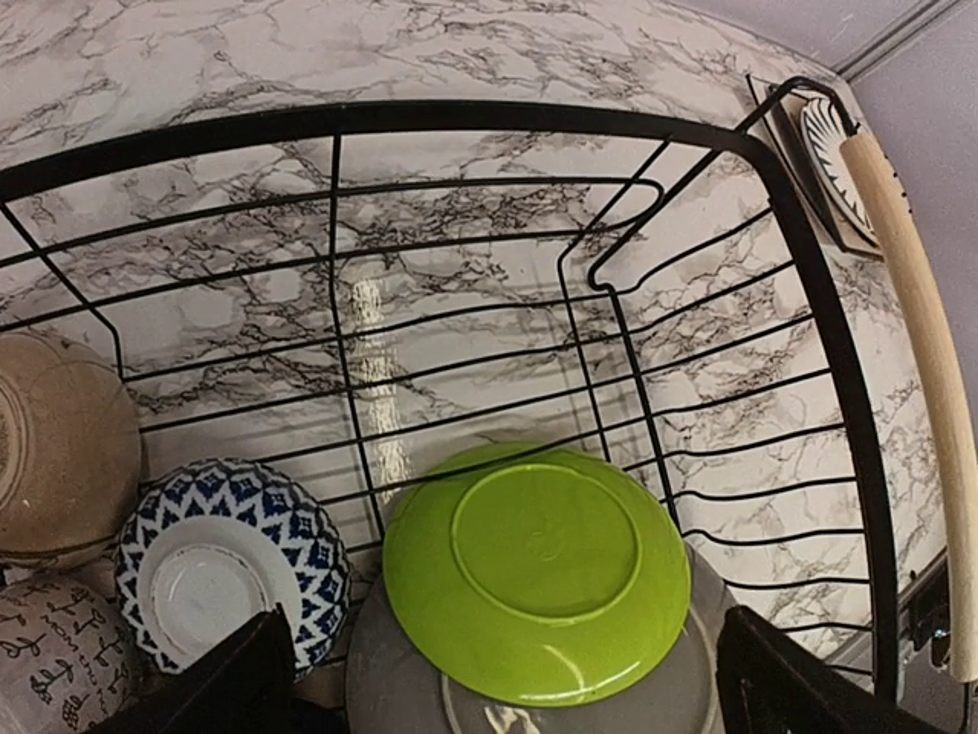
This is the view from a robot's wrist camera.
Query: To look directly at the blue-patterned bowl at pixel x=229, y=542, should a person sharing the camera's viewpoint turn right or left?
Result: Left
Query: Suppose the image is mirrored so that its left and right trade places. Is the blue-patterned bowl at pixel x=229, y=542 then on the right or left side?
Result: Right
